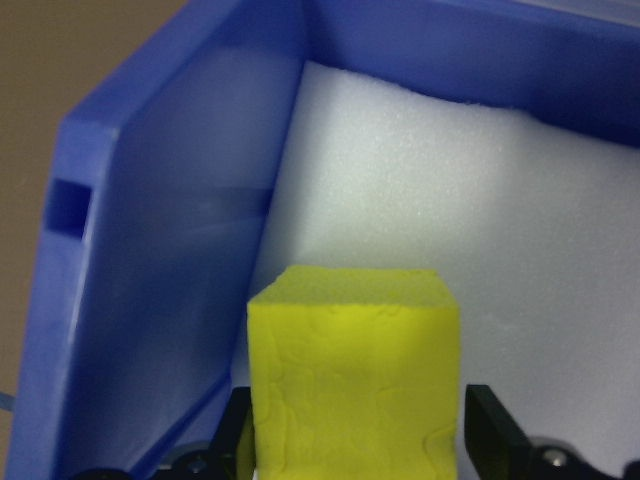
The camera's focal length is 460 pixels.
Prompt: At which pixel can you see a yellow block, and how far away, in mm?
Response: (352, 380), 130 mm

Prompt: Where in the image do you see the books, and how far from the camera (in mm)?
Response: I can't find the books in this picture.

Prompt: Can you tell how far point (245, 265) is from the camera? Tell me briefly.
Response: About 179 mm.

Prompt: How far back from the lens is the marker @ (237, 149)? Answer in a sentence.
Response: I can't find the marker in this picture.

Prompt: Distance of point (494, 365) from the lens? Tell me briefly.
Response: Approximately 180 mm.

